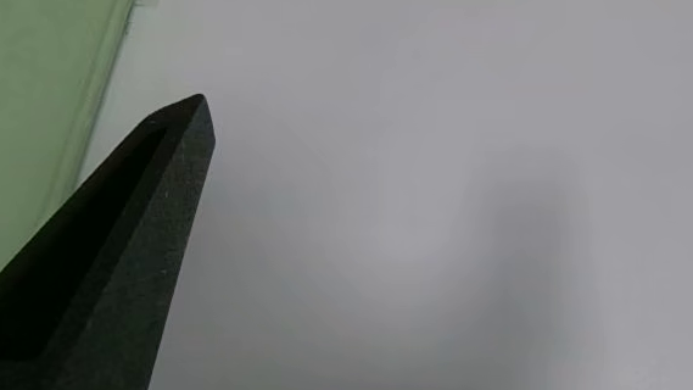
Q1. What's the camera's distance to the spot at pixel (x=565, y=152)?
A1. Maybe 0.238 meters.

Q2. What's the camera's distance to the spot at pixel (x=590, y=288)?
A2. Maybe 0.221 meters.

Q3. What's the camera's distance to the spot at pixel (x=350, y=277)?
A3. Maybe 0.224 meters.

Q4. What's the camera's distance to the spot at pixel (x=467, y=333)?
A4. Maybe 0.217 meters.

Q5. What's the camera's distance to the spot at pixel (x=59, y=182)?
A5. Maybe 0.232 meters.

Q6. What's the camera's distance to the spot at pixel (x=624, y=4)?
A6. Maybe 0.261 meters.

